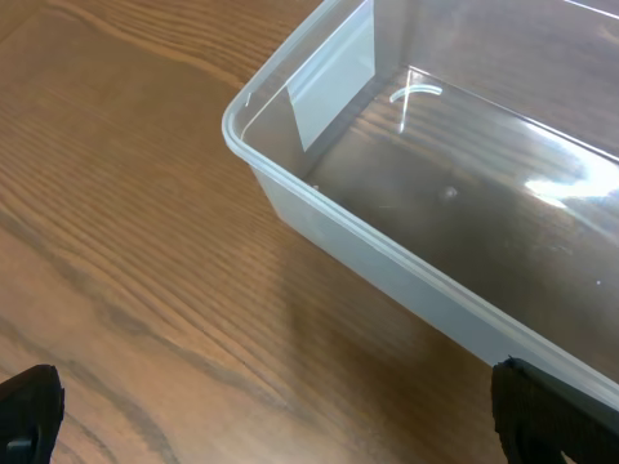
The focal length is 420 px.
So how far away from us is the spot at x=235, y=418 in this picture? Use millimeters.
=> Roughly 235 mm from the viewpoint.
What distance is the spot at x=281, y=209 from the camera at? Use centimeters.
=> 25.2 cm or so.
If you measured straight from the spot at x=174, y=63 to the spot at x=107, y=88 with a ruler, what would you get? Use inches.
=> Somewhere around 2.4 in.
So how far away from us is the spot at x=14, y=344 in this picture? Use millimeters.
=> Depth: 264 mm.
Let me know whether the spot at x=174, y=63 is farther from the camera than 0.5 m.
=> No.
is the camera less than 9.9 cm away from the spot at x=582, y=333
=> No.
